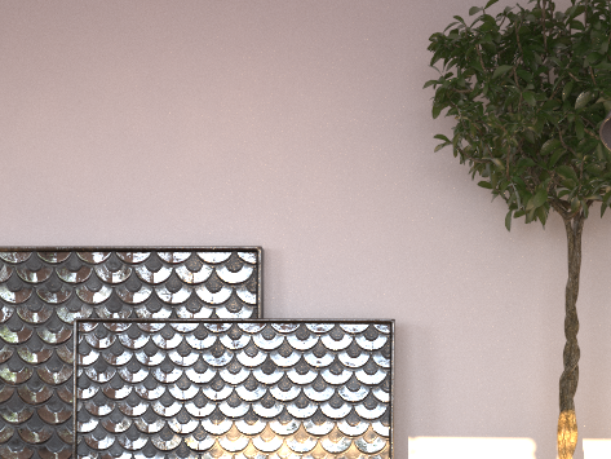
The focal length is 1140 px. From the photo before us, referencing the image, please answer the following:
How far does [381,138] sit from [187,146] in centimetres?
63

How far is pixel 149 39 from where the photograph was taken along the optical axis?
3821mm

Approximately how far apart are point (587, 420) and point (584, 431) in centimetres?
4

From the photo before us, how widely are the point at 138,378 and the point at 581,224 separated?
4.71ft

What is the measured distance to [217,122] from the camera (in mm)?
3806

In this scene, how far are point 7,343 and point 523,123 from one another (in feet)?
5.87

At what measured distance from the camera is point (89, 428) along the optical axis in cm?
360

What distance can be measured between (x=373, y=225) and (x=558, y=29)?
2.66 feet

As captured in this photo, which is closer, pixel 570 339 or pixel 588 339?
pixel 570 339

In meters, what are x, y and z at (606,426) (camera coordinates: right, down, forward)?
(0.99, 0.64, 3.73)

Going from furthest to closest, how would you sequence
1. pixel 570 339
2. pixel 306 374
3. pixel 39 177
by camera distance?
pixel 39 177, pixel 306 374, pixel 570 339

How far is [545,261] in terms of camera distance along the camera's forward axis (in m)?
3.75

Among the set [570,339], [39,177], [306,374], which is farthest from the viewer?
[39,177]

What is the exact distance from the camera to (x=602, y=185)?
3.13 metres

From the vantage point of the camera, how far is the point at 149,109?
150 inches

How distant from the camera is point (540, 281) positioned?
375 centimetres

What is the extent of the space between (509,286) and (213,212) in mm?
994

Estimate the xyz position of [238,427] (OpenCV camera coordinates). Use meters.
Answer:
(-0.21, 0.62, 3.58)

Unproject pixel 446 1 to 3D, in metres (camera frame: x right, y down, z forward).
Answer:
(0.44, -0.71, 3.78)

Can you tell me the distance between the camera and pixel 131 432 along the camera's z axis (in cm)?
359

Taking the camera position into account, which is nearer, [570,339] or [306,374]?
[570,339]

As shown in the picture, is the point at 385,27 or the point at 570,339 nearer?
the point at 570,339

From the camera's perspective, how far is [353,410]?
3567mm
